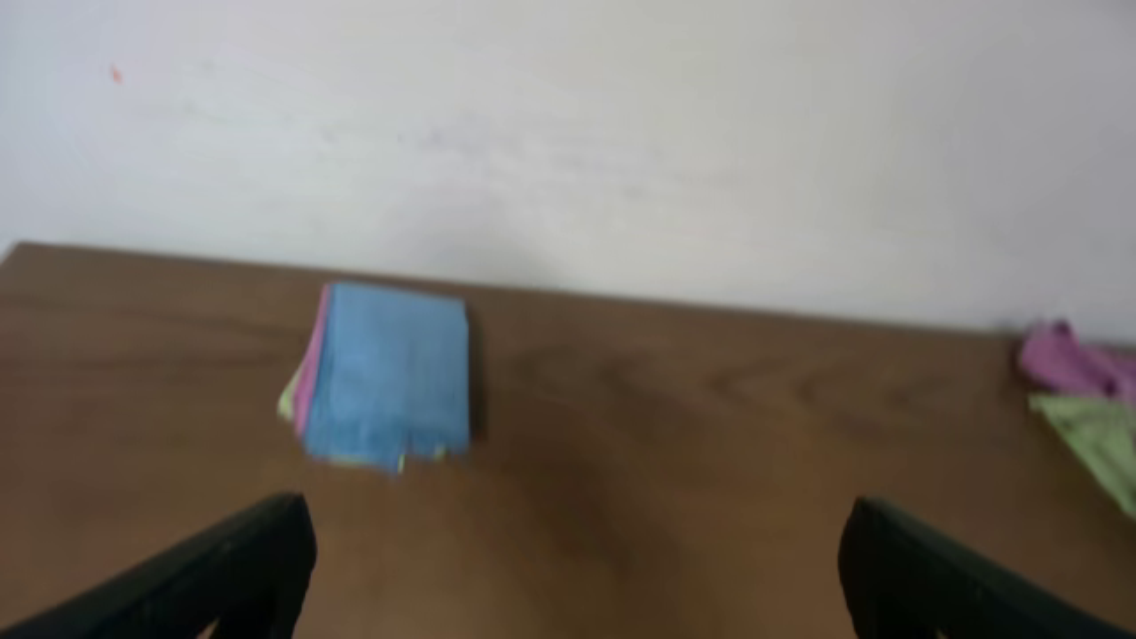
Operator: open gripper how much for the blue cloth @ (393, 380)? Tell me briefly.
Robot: Looks like 113 mm.
